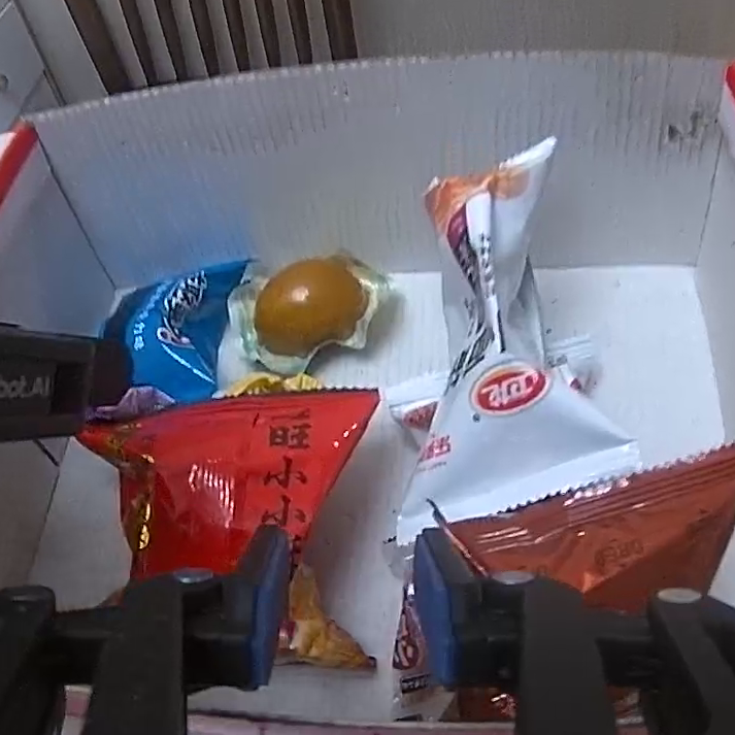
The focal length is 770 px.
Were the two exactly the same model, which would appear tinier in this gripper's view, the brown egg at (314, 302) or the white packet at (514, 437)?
The brown egg
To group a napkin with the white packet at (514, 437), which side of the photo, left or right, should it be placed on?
Right
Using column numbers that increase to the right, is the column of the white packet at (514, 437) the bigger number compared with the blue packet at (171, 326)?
Yes
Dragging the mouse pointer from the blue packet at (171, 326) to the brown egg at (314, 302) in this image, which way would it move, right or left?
Right
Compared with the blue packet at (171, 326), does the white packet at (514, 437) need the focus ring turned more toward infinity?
No
